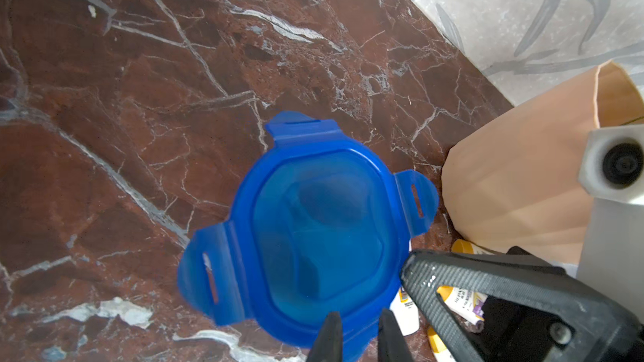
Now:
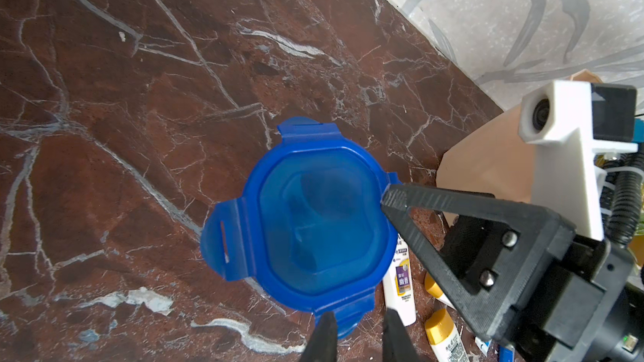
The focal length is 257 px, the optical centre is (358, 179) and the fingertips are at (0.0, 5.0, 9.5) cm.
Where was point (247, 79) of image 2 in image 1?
[238, 63]
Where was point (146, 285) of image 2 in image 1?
[121, 295]
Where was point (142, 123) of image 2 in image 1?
[116, 111]
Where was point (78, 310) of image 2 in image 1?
[40, 326]
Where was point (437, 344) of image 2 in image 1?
[440, 352]
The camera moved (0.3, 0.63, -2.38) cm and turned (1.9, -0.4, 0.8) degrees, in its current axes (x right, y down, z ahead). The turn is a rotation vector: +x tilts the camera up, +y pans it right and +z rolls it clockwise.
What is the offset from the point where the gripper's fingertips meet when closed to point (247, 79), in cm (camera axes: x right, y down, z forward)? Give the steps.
Match in image 1: (238, 63)
Lens distortion: small
With the camera's turn undone = (238, 63) rotated by (-1.9, 0.4, -0.8) degrees = (240, 75)
Parallax in x = 240 - 247 = -7 px, too small to triangulate
Depth ≈ 27.9 cm
Right of the camera ≈ -12.1 cm
Down from the camera ≈ -10.2 cm
From the fingertips = (right, down, depth) - fingertips = (-12.1, -10.2, 27.9) - (0.0, 5.0, 9.5) = (-12.1, -15.2, 18.4) cm
Would the fingertips close on that exact spot? no
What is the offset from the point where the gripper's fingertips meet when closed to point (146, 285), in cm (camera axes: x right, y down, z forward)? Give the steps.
Match in image 1: (121, 295)
Lens distortion: small
With the camera's turn undone = (121, 295) rotated by (-1.9, 0.4, -0.8) degrees = (122, 308)
Parallax in x = 122 - 146 = -24 px
Pixels from centre = 122 - 358 = -236 px
Depth = (focal length * move right - pixels from centre * move ahead) / parallax = (257 * 0.3 - (-236) * (-2.38)) / (-24) = (77.1 - 561.68) / (-24) = -484.58 / (-24) = 20.2 cm
Right of the camera ≈ -16.8 cm
Down from the camera ≈ 7.9 cm
From the fingertips = (right, down, depth) - fingertips = (-16.8, 7.9, 20.2) - (0.0, 5.0, 9.5) = (-16.8, 2.9, 10.7) cm
Would the fingertips close on that exact spot? no
